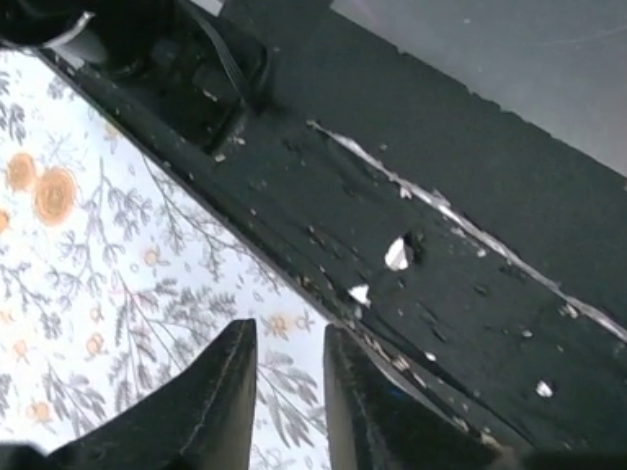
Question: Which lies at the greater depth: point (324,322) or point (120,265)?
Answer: point (120,265)

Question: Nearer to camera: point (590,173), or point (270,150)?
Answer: point (590,173)

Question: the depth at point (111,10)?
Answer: 35.0 cm

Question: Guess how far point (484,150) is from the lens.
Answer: 30.5 cm

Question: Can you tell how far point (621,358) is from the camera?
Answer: 26.8 cm

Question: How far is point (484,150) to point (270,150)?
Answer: 11.9 cm

